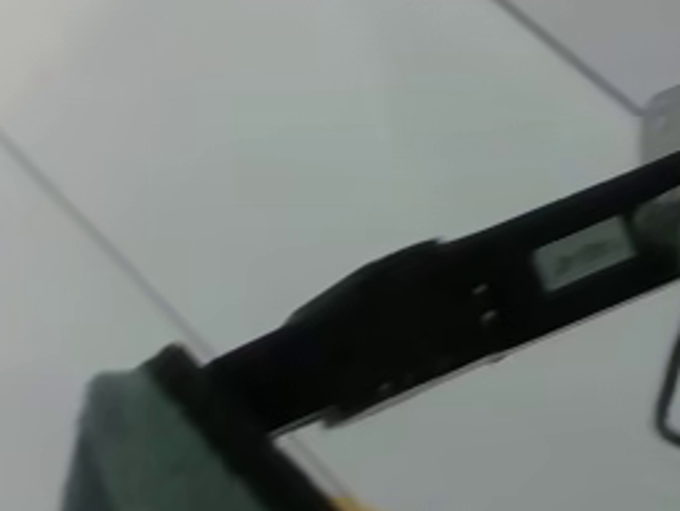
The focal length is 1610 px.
Q1. Estimate how far from the lens the spot at pixel x=612, y=345 is. Answer in inches. Answer in a sentence.
A1. The camera is separated from the spot at pixel x=612, y=345 by 31.3 inches.

Q2. What is the depth value of the spot at pixel x=350, y=48, in inches? Answer in a sentence.
A2. The depth of the spot at pixel x=350, y=48 is 36.6 inches.

Q3. how far away is the spot at pixel x=429, y=406 from the camera in this shot
Answer in inches. Answer in a sentence.
A3. Looking through the camera, the spot at pixel x=429, y=406 is about 28.5 inches away.

Q4. What distance is the spot at pixel x=514, y=509 from the camera at, in inches? Answer in a sentence.
A4. From the lens, the spot at pixel x=514, y=509 is about 27.2 inches away.

Q5. Is the separation between the spot at pixel x=220, y=96 and the camera under 20 inches? Write 1 for yes and 0 for no.
A5. 0

